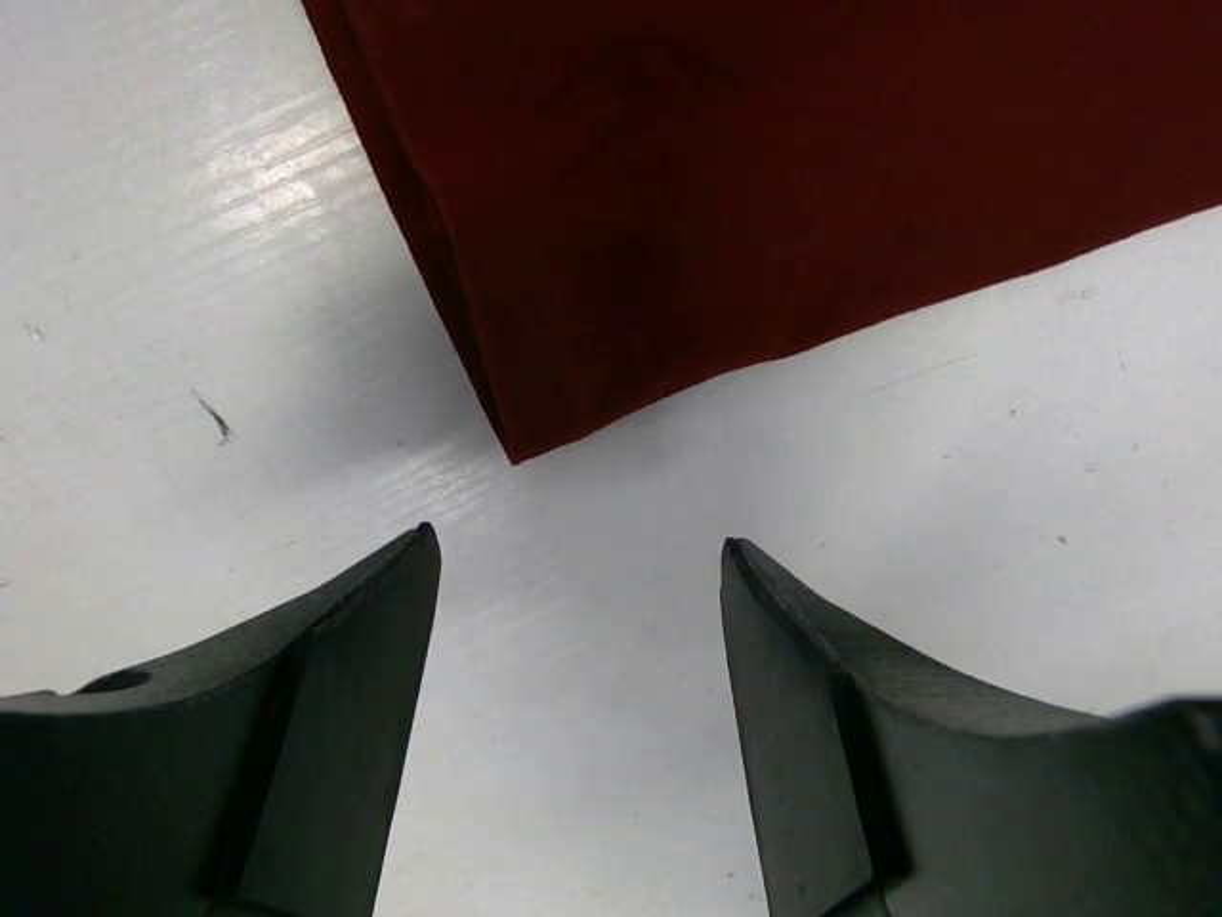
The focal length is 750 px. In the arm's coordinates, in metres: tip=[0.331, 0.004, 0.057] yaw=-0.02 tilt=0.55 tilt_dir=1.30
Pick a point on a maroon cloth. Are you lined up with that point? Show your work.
Maroon cloth: pixel (652, 195)
Spot straight below the gripper: (558, 467)
Gap right in the image ~ 0.021 m
Gap up in the image ~ 0.067 m
Image right, in the arm's axes = (cos(yaw), sin(yaw)) = (cos(-0.02), sin(-0.02)) = (1.000, -0.020)
Image up, in the arm's axes = (-sin(yaw), cos(yaw)) = (0.020, 1.000)
Move = gap right * image right + gap up * image up = 0.021 * (1.000, -0.020) + 0.067 * (0.020, 1.000) = (0.022, 0.067) m
Goal = tip + move = (0.331, 0.004) + (0.022, 0.067) = (0.353, 0.071) m
Length of the move = sqrt(0.022**2 + 0.067**2) = 0.071 m
Lined up (within 0.02 m)? 0.071 >= 0.02, so no
